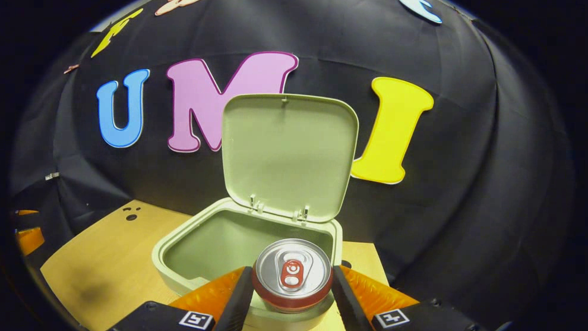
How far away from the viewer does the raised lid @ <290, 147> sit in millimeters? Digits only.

257

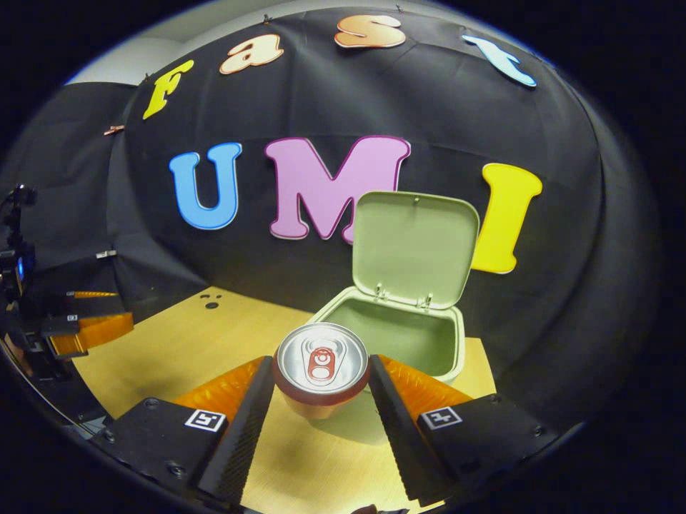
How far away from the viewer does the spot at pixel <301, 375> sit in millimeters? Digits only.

110

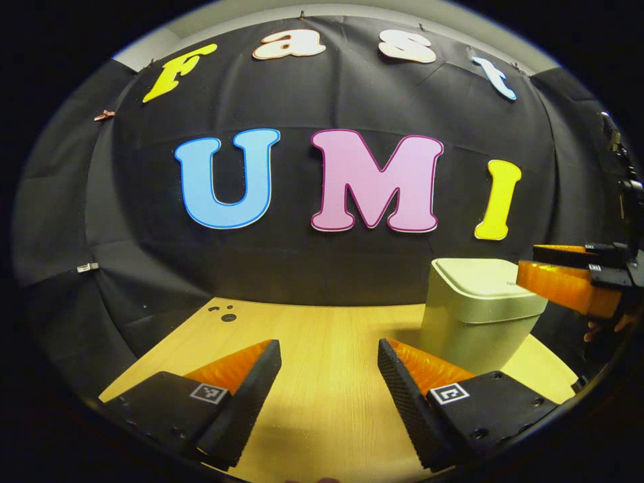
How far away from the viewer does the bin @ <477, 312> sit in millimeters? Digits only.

225

